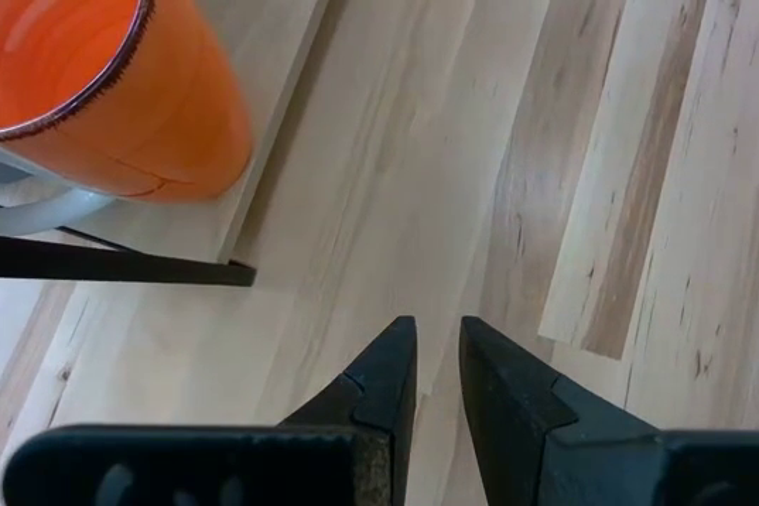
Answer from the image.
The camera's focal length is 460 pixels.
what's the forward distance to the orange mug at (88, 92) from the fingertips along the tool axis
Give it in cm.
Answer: Close to 3.4 centimeters.
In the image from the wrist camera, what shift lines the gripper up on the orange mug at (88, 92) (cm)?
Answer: Adjust 9.5 centimeters to the left and 5.6 centimeters up.
